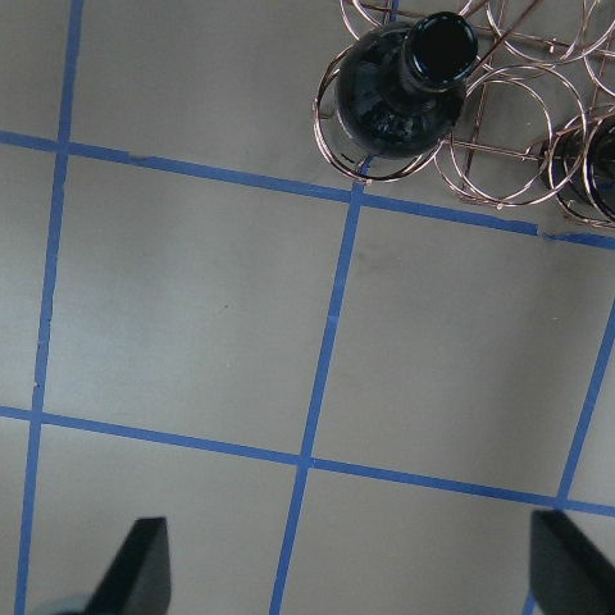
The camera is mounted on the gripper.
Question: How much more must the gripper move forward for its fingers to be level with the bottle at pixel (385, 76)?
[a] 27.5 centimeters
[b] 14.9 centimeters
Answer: b

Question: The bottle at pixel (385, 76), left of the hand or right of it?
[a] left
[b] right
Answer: b

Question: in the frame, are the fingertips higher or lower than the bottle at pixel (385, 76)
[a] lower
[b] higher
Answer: a

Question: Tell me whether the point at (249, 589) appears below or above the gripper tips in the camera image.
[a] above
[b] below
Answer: b

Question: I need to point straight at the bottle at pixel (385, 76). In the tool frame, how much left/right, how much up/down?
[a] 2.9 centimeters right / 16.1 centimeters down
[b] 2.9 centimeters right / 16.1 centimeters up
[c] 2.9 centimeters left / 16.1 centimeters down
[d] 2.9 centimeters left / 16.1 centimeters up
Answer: b

